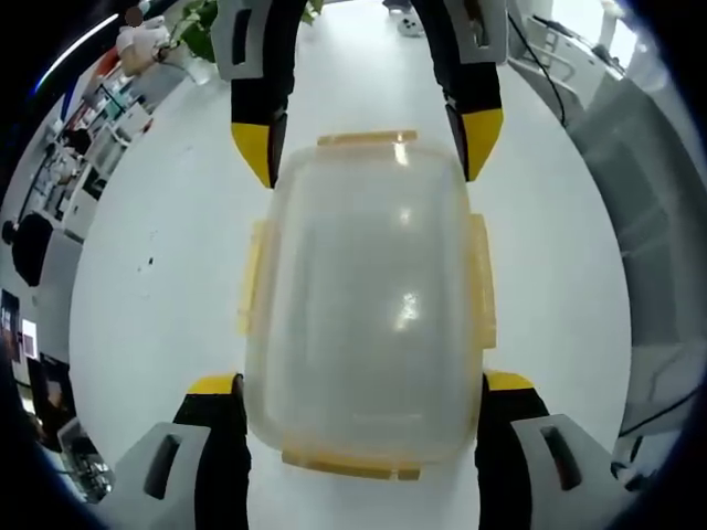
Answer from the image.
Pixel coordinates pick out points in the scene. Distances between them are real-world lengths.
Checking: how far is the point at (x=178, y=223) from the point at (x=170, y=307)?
4.3 in
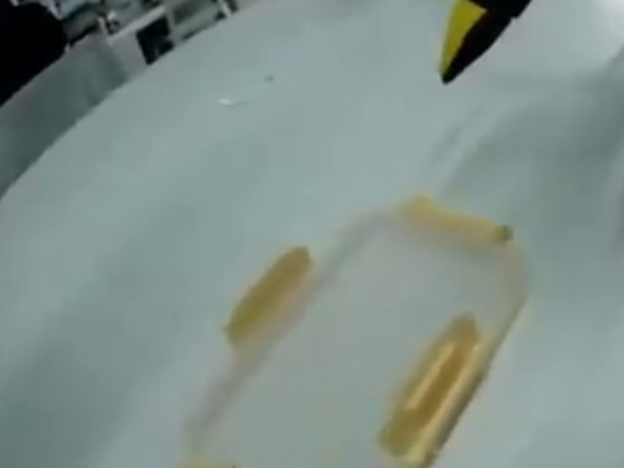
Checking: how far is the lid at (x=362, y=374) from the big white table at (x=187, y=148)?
13.9 in
